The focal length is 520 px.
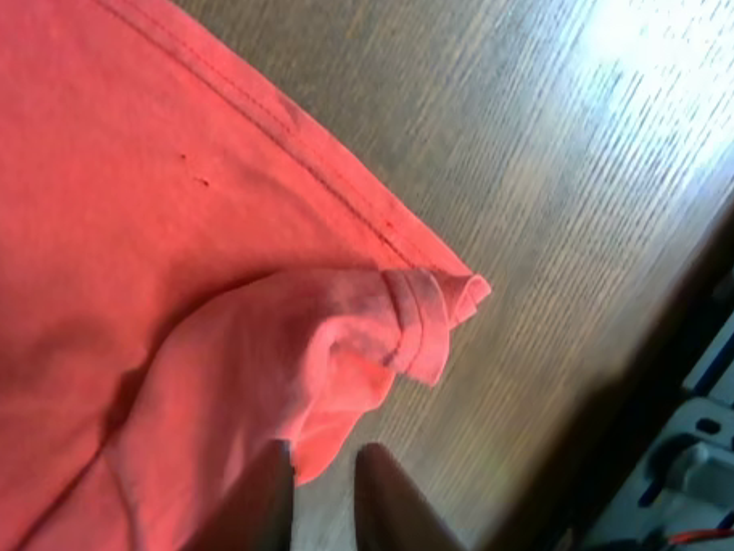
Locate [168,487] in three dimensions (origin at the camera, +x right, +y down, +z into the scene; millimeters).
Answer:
(-81, 86, 205)

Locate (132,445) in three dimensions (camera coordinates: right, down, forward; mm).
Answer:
(-95, 69, 203)

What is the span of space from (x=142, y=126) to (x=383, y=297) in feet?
0.355

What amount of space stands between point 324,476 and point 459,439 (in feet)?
0.210

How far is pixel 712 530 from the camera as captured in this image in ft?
0.756

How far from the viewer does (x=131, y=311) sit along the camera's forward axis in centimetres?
20.4

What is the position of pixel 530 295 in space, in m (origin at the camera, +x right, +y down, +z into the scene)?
(0.067, 0.008, 0.222)

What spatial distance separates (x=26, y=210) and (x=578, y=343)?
23.1 centimetres

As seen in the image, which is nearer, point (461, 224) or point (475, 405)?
point (461, 224)

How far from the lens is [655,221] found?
0.219m

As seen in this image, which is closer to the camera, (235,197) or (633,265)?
(235,197)

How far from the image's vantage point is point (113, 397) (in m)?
0.214

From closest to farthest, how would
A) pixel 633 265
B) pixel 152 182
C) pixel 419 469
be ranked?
pixel 152 182 → pixel 633 265 → pixel 419 469

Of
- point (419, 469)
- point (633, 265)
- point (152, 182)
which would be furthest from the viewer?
point (419, 469)

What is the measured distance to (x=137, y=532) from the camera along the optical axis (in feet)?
0.728

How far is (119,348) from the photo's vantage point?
0.682 feet

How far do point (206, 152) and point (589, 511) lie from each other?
22.1 cm

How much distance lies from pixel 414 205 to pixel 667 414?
0.132 meters

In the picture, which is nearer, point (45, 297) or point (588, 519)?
point (45, 297)

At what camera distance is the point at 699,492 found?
223 millimetres

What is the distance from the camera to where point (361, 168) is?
7.73 inches

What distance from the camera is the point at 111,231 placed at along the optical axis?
0.193 metres

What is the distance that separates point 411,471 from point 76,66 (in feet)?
0.708
